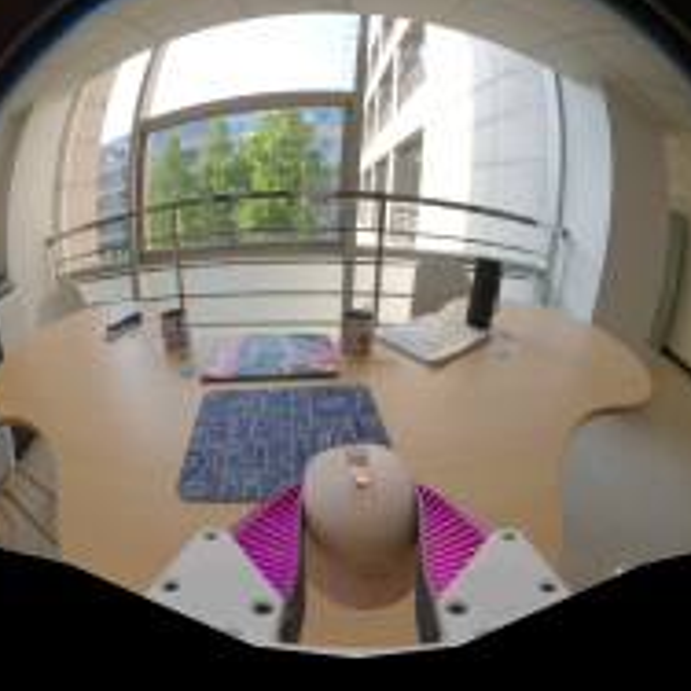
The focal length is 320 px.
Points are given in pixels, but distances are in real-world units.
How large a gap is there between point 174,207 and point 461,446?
6.994ft

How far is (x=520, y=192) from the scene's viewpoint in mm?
2385

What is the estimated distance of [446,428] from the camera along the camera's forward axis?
1.628ft

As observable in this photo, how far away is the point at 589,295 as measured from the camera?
170.1 centimetres

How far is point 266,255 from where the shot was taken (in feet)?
6.599

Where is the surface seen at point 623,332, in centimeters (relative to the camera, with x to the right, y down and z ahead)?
(209.7, -14.4, 174.2)

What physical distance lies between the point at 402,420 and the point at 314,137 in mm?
1895

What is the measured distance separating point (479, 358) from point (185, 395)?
2.150 feet

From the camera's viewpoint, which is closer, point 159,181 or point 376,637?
point 376,637

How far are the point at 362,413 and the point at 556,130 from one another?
267.3cm

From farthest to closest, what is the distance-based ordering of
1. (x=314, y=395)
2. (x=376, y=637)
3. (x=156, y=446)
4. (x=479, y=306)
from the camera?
(x=479, y=306) → (x=314, y=395) → (x=156, y=446) → (x=376, y=637)

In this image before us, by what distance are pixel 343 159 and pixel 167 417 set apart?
1.836 meters

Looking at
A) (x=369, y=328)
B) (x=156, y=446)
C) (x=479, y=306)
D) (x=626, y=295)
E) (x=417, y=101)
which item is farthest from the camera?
(x=417, y=101)

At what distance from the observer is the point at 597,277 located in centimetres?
161.5

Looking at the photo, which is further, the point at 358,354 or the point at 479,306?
the point at 479,306

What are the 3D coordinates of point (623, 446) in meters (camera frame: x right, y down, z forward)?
(1.762, 0.608, 1.370)

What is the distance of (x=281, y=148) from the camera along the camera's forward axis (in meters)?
1.727

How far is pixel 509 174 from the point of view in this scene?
2508mm

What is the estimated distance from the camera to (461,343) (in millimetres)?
773

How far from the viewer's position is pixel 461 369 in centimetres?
67.6

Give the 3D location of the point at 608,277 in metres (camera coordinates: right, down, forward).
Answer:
(1.744, -0.496, 1.566)

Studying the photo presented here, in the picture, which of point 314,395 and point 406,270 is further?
point 406,270

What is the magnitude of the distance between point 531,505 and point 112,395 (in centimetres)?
77.0
